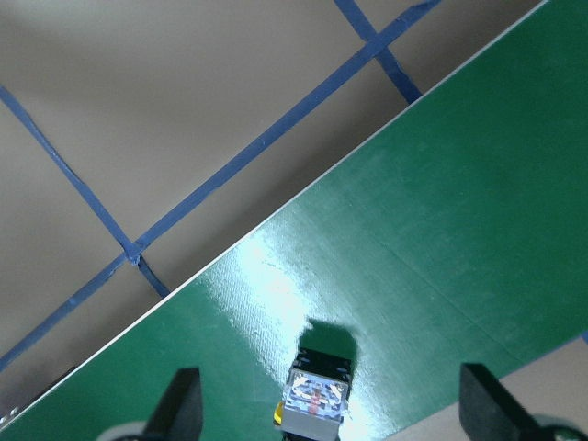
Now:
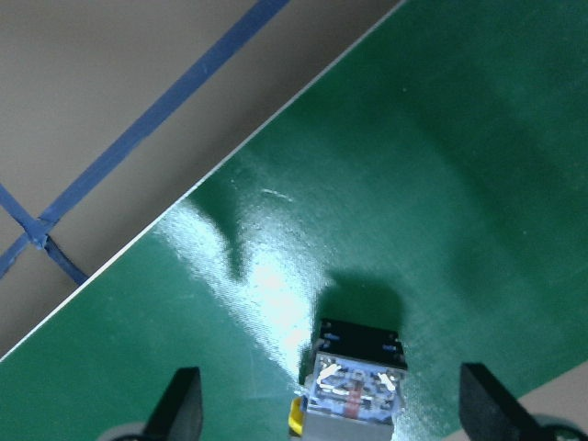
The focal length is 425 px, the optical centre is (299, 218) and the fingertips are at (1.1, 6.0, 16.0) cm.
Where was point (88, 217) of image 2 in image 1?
[171, 243]
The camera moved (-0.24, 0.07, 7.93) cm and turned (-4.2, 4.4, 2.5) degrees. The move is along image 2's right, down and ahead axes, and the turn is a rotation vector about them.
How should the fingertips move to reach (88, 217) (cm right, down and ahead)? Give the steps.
Same point in image 1: (171, 243)
Lens distortion: small
Corrected for the turn = (171, 243) rotated by (4.2, -4.4, -2.5) degrees = (135, 218)
Shift in x = 135 − 88 = 47 px
Pixels from centre = 135 − 299 = -164 px
Depth = (focal length × move right − pixels from centre × move ahead) ÷ shift = (425 × (-0.24) − (-164) × 7.93) ÷ 47 = (-102 − (-1300.52)) ÷ 47 = 1198.52 ÷ 47 = 25.5 cm
Right of the camera = (x − centre x) × depth ÷ focal length = (88 − 299) × 25.5 ÷ 425 = -12.7 cm
Down from the camera = (y − centre y) × depth ÷ focal length = (217 − 218) × 25.5 ÷ 425 = -0.1 cm
From the fingertips = (right, down, depth) − fingertips = (-12.7, -0.1, 25.5) − (1.1, 6.0, 16.0) = (-13.8, -6.1, 9.5) cm
Between the fingers? no
